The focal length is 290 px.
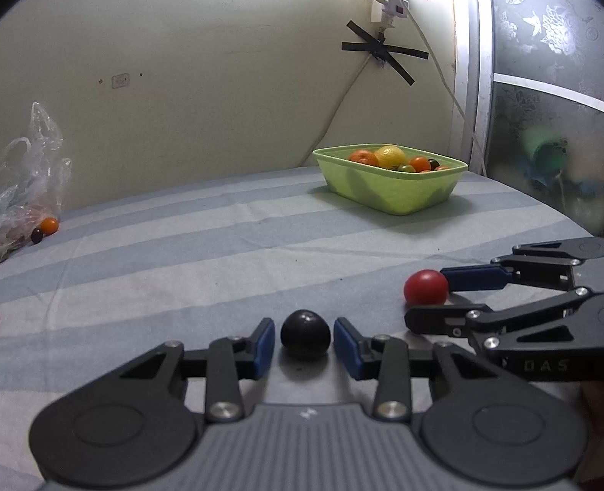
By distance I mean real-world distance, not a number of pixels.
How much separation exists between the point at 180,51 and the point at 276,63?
0.570 feet

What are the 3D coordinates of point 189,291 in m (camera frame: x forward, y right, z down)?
(0.198, -0.084, 0.033)

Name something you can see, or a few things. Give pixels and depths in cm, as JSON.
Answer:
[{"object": "green basket", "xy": [393, 187], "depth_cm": 27.9}, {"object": "red fruit", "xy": [426, 287], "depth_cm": 16.6}, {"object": "dark round fruit", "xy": [306, 333], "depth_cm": 13.9}]

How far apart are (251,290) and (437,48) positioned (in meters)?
0.699

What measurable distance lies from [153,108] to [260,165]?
0.758 ft

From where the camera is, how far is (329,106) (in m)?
0.511

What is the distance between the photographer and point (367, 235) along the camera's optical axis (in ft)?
0.876

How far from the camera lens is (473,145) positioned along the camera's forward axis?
2.023 ft

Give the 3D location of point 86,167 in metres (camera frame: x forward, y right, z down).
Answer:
(0.392, -0.391, -0.146)

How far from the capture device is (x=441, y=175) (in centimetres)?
28.4

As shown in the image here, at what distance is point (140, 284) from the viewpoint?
206 millimetres

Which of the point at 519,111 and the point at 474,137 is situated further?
the point at 474,137

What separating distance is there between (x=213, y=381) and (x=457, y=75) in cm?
79.5

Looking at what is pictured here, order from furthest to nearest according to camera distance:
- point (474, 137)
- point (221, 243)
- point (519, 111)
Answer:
point (474, 137) > point (519, 111) > point (221, 243)

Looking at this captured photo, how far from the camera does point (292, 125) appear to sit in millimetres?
506

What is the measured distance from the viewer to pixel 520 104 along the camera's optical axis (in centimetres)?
45.2

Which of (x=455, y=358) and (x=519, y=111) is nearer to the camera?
(x=455, y=358)

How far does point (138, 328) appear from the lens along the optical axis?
164mm
